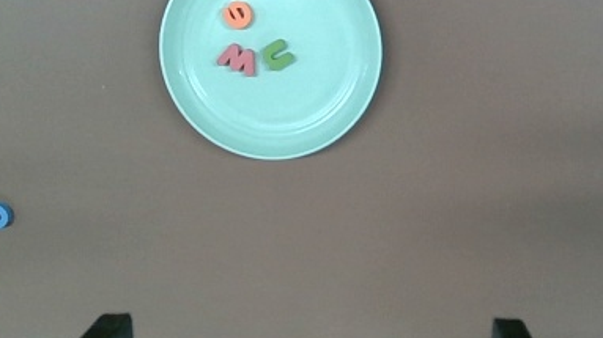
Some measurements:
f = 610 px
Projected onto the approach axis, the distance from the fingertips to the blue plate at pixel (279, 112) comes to 41.7 centimeters.
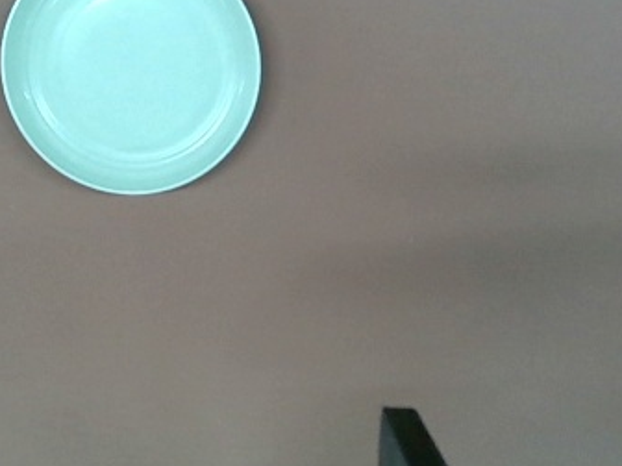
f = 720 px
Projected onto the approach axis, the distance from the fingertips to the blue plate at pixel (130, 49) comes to 41.7 centimeters.
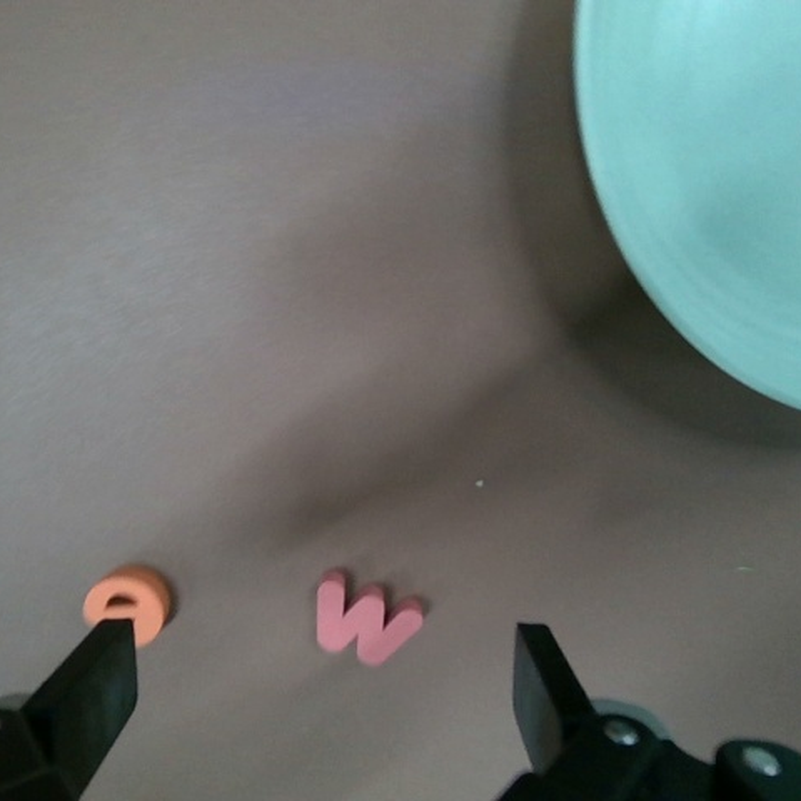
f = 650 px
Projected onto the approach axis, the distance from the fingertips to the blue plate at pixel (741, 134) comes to 2.7 centimeters.
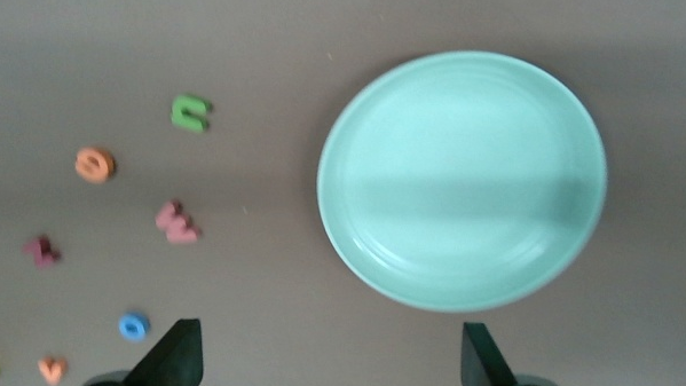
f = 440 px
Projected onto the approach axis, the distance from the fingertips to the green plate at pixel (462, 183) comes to 16.9 centimeters.
